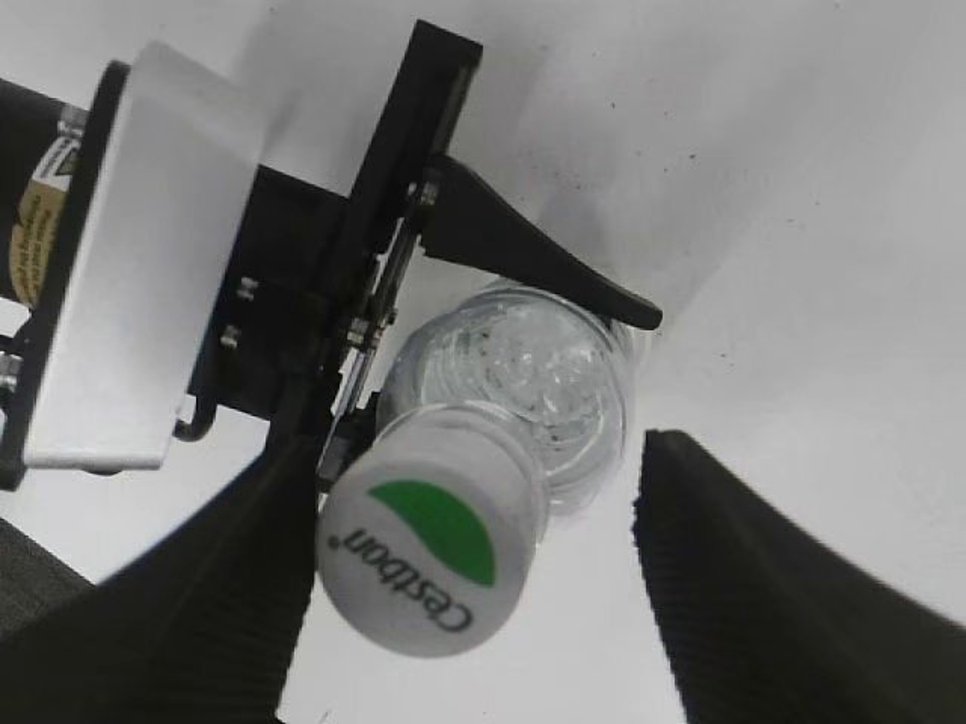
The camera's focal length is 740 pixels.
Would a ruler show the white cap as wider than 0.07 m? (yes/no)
No
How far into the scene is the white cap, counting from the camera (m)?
0.095 m
